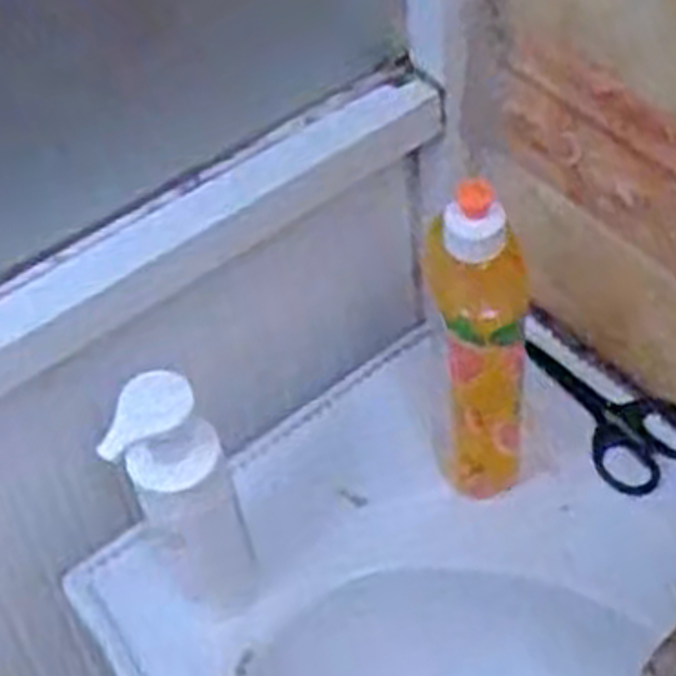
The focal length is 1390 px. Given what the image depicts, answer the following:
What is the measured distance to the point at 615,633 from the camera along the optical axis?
2.372 feet

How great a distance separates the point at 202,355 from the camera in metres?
0.733

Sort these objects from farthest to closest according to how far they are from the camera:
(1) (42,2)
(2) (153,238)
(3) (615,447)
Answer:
(3) (615,447) > (2) (153,238) > (1) (42,2)

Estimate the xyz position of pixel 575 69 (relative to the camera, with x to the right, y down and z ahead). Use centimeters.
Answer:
(12.6, -14.2, 73.0)

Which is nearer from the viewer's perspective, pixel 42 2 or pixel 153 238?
pixel 42 2

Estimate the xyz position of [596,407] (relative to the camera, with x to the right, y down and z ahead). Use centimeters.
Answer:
(15.0, 4.1, 79.7)

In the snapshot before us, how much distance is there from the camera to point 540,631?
0.735m

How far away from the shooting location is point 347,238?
769mm

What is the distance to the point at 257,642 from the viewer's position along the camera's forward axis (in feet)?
2.443

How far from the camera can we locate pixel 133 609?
0.781 meters

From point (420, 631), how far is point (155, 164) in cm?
28.2

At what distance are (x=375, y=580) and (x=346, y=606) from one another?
21 millimetres

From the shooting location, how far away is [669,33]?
0.677 meters

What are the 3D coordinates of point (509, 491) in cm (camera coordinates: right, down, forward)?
(9.7, 8.7, 78.0)

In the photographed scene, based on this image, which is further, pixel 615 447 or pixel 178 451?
pixel 615 447

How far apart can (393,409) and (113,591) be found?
0.188 metres

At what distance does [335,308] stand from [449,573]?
0.523 feet

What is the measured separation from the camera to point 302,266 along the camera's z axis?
74.9 cm

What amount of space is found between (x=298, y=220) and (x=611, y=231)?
0.588 ft

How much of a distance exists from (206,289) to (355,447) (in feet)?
0.476

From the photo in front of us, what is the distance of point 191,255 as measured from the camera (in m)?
0.699

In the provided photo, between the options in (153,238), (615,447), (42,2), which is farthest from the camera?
(615,447)
